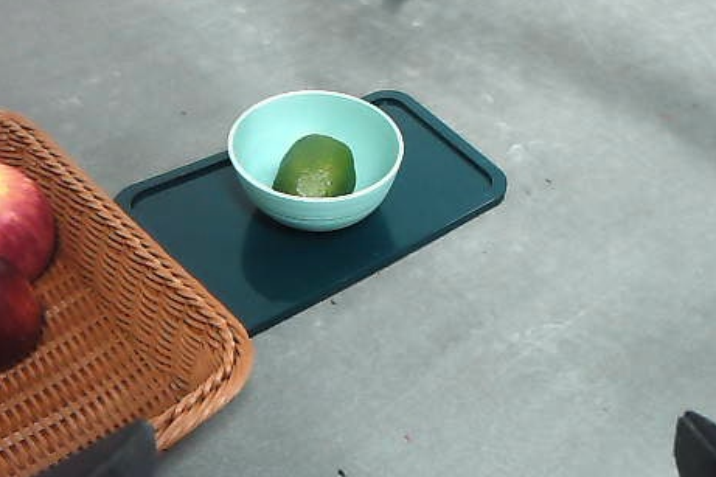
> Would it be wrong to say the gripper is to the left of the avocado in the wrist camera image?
yes
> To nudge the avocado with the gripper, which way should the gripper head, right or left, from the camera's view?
left
